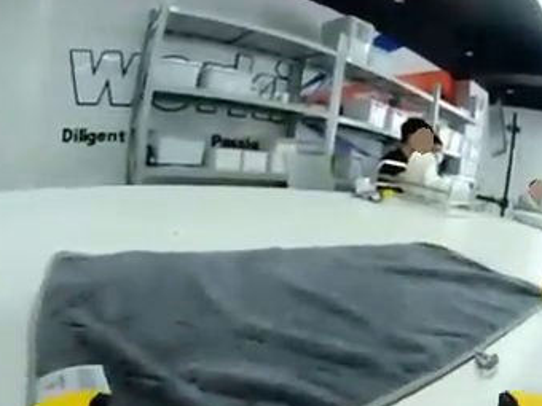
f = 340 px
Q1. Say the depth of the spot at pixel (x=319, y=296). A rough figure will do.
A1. About 36 centimeters.

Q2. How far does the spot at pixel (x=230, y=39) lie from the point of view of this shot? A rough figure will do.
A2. Approximately 269 centimeters.

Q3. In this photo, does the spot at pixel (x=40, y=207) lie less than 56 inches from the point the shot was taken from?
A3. yep

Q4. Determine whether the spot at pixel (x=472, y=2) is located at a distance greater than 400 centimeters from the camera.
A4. nope

